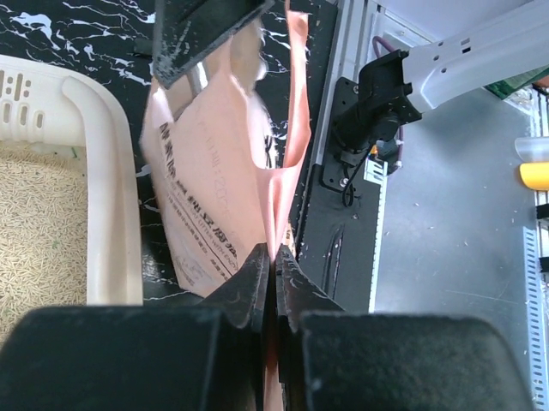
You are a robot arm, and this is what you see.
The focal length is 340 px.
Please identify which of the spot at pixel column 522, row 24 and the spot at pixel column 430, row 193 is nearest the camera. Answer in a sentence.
Pretty sure it's the spot at pixel column 522, row 24.

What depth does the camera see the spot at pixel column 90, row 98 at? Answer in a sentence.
The camera is 301 millimetres from the spot at pixel column 90, row 98.

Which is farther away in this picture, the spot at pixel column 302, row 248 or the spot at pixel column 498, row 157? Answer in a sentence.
The spot at pixel column 498, row 157 is farther.

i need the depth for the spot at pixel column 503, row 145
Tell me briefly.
About 692 millimetres from the camera.

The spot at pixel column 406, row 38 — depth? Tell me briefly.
654 millimetres from the camera.

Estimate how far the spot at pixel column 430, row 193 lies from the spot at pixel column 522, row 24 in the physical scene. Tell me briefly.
Straight line: 303 millimetres.

